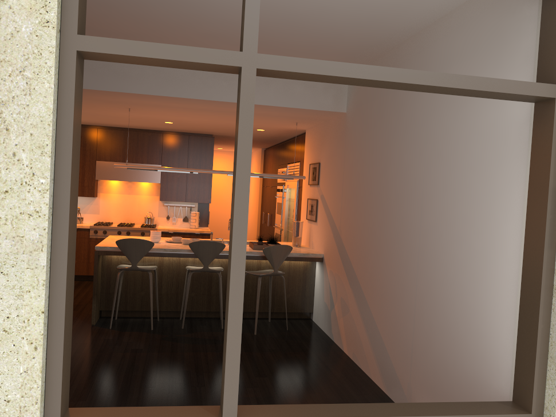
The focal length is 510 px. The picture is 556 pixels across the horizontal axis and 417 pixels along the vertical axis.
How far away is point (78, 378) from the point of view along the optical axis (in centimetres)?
426

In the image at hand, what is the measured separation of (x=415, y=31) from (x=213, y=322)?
4.05 metres

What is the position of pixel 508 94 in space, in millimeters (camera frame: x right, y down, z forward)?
(1095, -542, 2413)

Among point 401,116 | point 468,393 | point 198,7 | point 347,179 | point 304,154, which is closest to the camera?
point 468,393

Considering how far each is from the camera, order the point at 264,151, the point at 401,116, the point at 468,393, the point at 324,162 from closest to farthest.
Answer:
the point at 468,393 → the point at 401,116 → the point at 324,162 → the point at 264,151

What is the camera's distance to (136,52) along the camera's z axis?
6.88 ft

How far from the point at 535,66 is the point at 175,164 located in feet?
22.6

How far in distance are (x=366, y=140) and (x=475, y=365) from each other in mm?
2584

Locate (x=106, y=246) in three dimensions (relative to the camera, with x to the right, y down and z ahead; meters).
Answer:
(-1.97, 0.44, 5.82)

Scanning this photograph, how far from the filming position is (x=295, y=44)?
4596 millimetres

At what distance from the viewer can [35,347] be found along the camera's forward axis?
6.66 feet

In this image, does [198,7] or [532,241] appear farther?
[198,7]

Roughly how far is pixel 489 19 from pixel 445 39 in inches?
21.0

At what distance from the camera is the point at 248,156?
2194 millimetres

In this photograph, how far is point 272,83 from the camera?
18.2ft

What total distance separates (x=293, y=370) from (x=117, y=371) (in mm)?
1583

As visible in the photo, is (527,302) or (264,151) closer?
(527,302)

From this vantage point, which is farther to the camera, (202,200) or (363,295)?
(202,200)

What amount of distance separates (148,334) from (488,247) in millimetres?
3897

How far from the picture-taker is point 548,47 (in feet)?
8.22

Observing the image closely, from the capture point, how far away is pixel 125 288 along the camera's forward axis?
20.2 feet

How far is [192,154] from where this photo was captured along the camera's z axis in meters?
8.89

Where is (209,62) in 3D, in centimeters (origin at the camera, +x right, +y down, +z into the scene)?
(-29, -62, 215)
